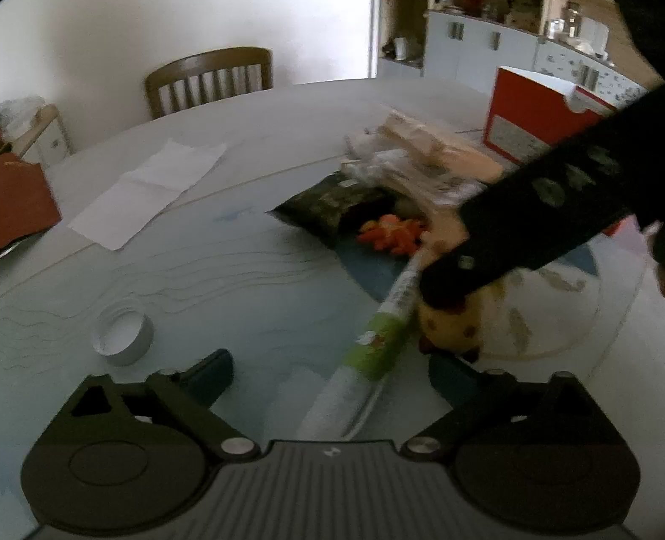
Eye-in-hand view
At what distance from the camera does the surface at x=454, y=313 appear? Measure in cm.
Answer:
12.8
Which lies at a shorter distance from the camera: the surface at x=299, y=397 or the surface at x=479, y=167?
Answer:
surface at x=299, y=397
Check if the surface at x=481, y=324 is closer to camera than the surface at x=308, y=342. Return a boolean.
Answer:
true
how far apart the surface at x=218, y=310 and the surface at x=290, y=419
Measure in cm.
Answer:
7.9
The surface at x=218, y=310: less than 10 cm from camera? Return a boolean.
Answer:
false
